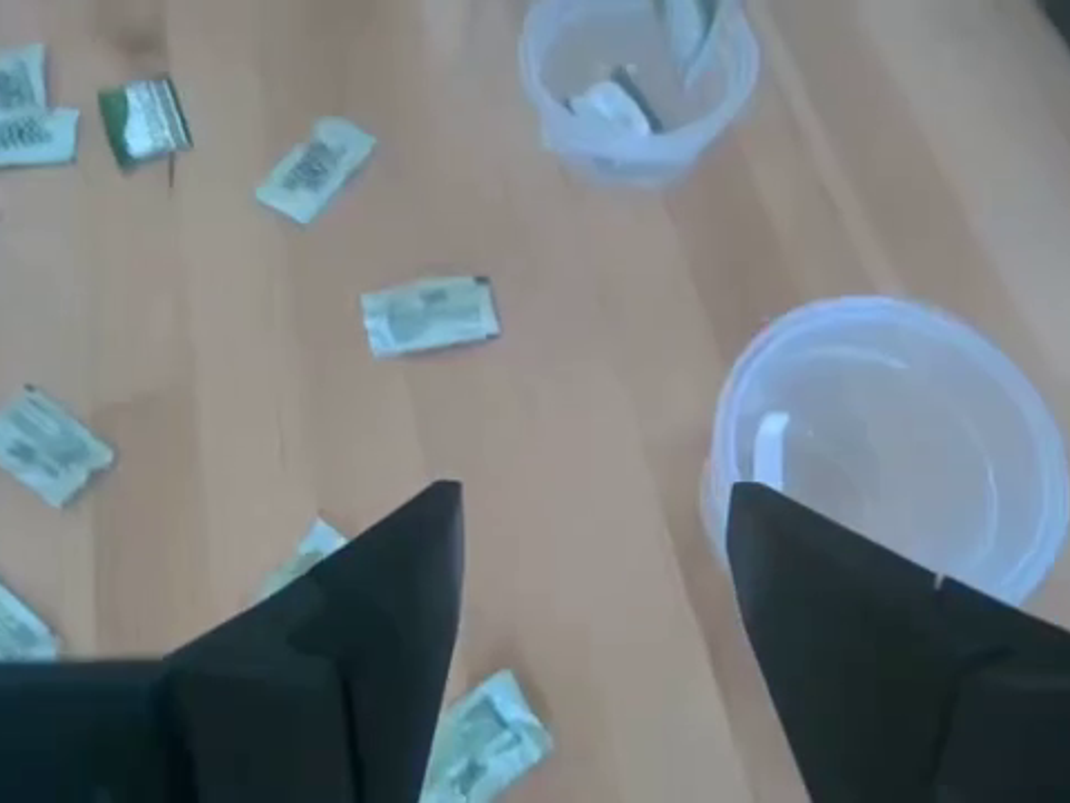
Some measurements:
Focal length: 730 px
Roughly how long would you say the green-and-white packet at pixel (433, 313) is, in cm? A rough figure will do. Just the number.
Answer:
6
